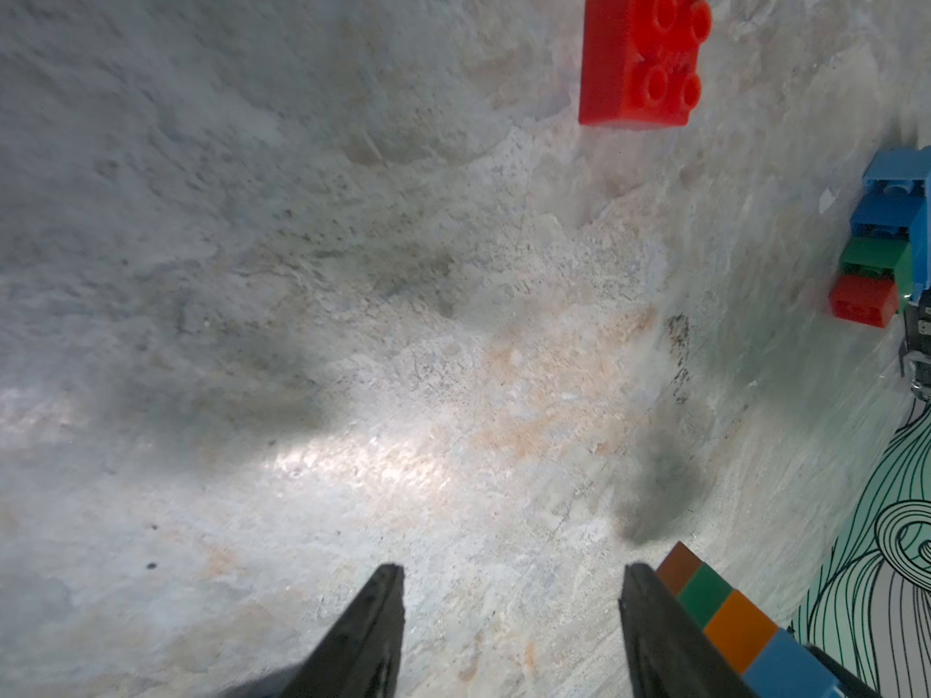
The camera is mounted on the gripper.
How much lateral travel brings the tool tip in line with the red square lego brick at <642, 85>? Roughly 3.7 centimetres to the right.
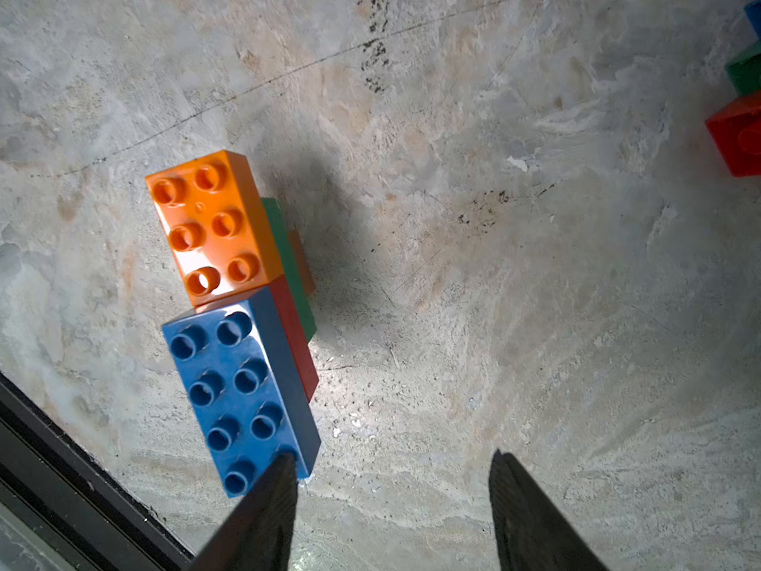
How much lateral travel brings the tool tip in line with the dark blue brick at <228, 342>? Roughly 5.0 centimetres to the left.
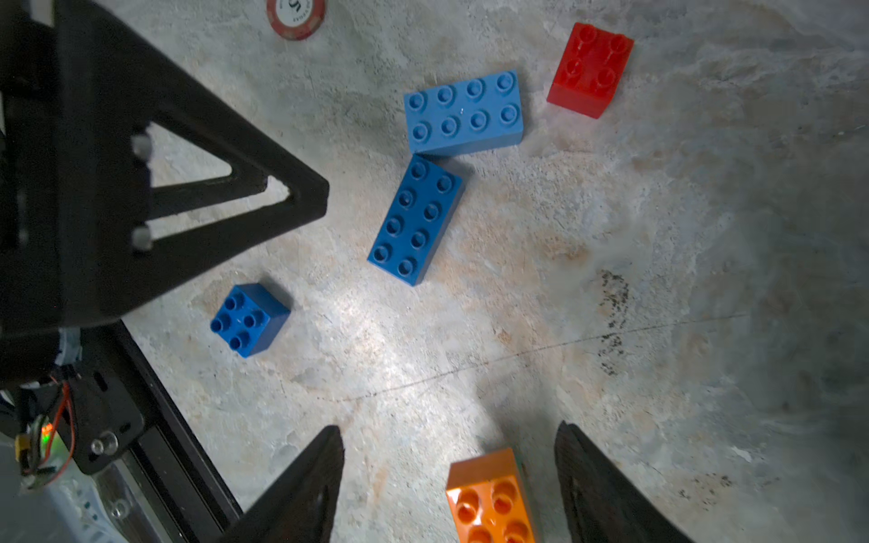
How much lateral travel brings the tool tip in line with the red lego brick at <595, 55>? Roughly 7.9 centimetres to the right.
